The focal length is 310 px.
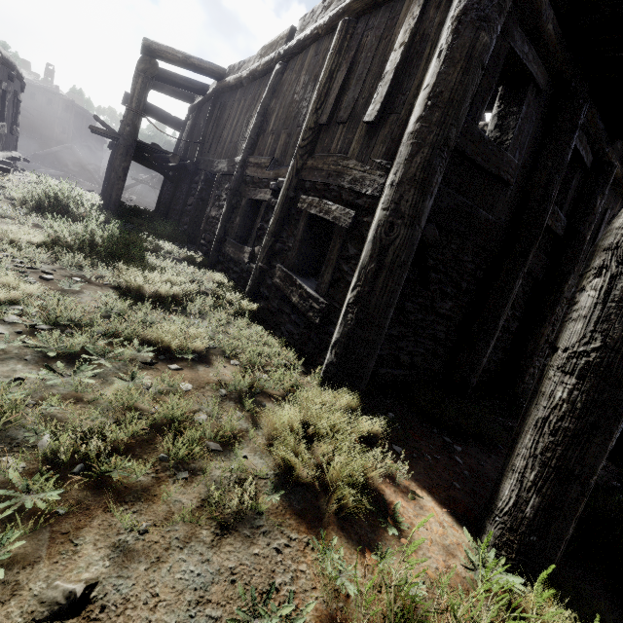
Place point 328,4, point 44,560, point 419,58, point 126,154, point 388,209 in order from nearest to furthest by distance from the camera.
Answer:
point 44,560 < point 388,209 < point 419,58 < point 328,4 < point 126,154

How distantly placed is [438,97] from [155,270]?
4594 millimetres

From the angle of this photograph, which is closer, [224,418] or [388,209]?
[224,418]

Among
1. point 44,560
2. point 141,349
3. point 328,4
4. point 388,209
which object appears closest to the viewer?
point 44,560

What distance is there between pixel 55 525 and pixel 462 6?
4.93 metres

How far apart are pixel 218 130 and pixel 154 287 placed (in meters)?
7.44

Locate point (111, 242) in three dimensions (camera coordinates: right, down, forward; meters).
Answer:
(-3.48, -1.20, 5.43)

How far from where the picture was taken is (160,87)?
12828 millimetres

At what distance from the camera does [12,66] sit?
9.73 m

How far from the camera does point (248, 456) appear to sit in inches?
85.8

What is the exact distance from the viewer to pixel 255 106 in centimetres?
741

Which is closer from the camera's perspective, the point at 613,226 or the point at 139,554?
the point at 139,554

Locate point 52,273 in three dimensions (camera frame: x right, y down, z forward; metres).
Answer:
(-3.24, -0.48, 3.89)

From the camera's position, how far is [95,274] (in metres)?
4.51

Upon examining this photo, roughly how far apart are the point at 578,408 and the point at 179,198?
13359 mm

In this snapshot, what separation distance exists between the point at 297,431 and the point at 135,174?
65.3 metres

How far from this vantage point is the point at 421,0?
3605mm

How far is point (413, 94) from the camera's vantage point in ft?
11.4

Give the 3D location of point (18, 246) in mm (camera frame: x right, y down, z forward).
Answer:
(-4064, -899, 4328)

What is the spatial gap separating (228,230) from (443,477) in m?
6.23

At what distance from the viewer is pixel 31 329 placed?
2.69 metres

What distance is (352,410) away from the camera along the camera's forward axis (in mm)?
3143

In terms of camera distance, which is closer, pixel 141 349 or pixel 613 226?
pixel 613 226
